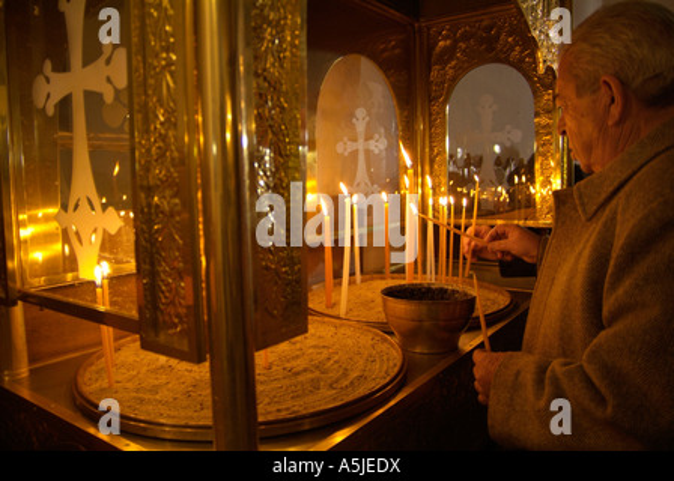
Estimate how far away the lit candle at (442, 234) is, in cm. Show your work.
Edge pixels: (443, 196), (442, 280)
Real span ≈ 28.8 cm
Span in pixels = √((443 - 442)² + (280 - 196)²) = 84 px
Focal length ≈ 510 px
Distance from the camera = focal length × real span / span in pixels = 510 × 28.8 / 84 = 174.9 cm
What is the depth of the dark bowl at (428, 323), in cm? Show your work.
Edge pixels: (382, 307), (475, 307)
Real span ≈ 22.4 cm
Span in pixels = 475 - 382 = 93 px
Distance from the camera = focal length × real span / span in pixels = 510 × 22.4 / 93 = 122.8 cm
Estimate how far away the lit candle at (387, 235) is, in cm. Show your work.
Edge pixels: (386, 193), (387, 277)
Real span ≈ 31.3 cm
Span in pixels = √((387 - 386)² + (277 - 193)²) = 84 px
Distance from the camera = focal length × real span / span in pixels = 510 × 31.3 / 84 = 190.0 cm
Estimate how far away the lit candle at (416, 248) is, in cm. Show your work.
Edge pixels: (414, 203), (417, 277)
Real span ≈ 25.3 cm
Span in pixels = √((417 - 414)² + (277 - 203)²) = 74 px
Distance from the camera = focal length × real span / span in pixels = 510 × 25.3 / 74 = 174.4 cm
